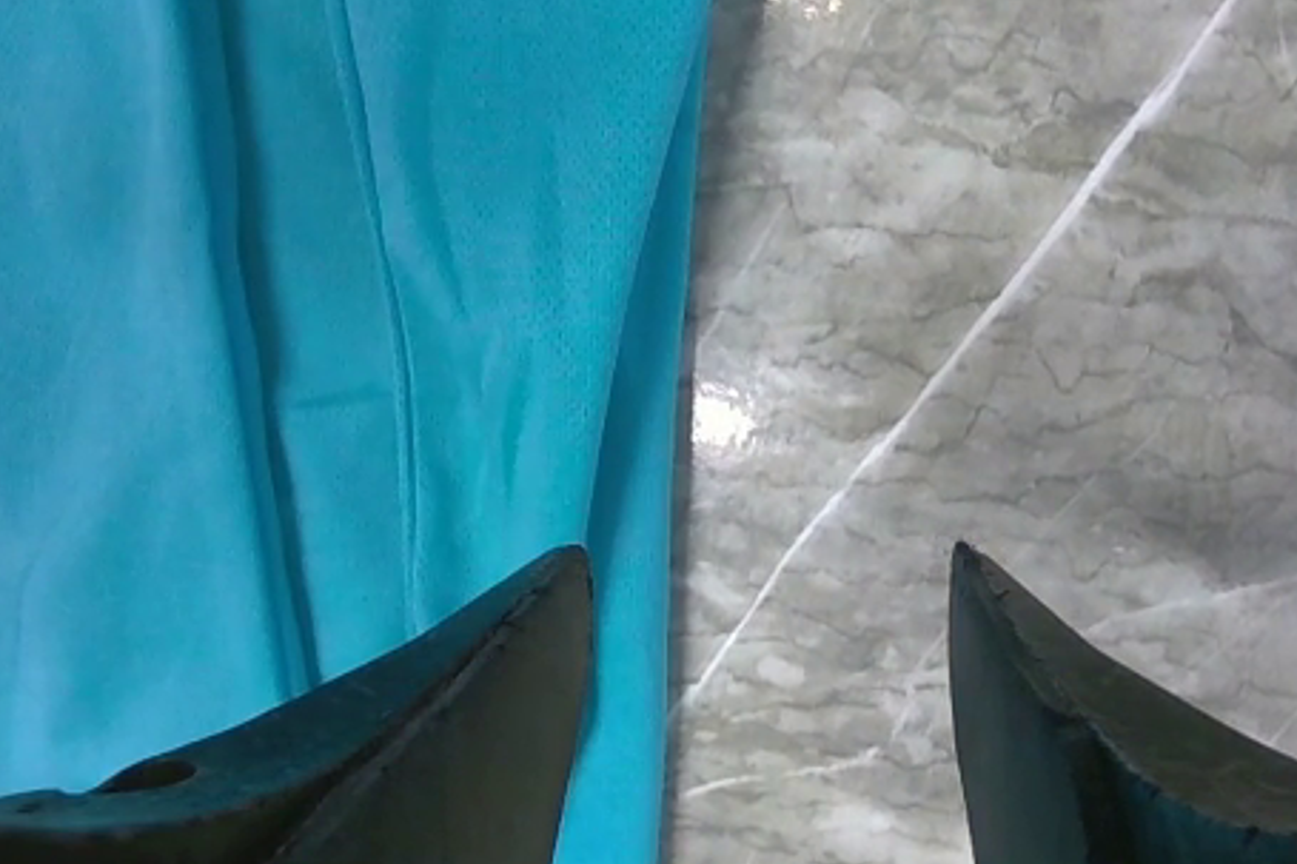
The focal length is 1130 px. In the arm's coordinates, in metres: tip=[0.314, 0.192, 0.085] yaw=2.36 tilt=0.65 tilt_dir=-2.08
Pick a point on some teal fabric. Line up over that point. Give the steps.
Teal fabric: at (283, 81)
Spot straight below the gripper: (853, 443)
Offset right in the image ≈ -0.111 m
Offset up in the image ≈ 0.068 m
Image right, in the arm's axes = (cos(yaw), sin(yaw)) = (cos(2.36), sin(2.36)) = (-0.710, 0.704)
Image up, in the arm's axes = (-sin(yaw), cos(yaw)) = (-0.704, -0.710)
Move = offset right × image right + offset up × image up = -0.111 × (-0.710, 0.704) + 0.068 × (-0.704, -0.710) = (0.031, -0.126) m
New position = tip + move = (0.314, 0.192) + (0.031, -0.126) = (0.345, 0.066) m
Length of the move = √(0.031² + (-0.126)²) = 0.130 m
Already lined up (within 0.02 m)? 0.130 ≥ 0.02, so no
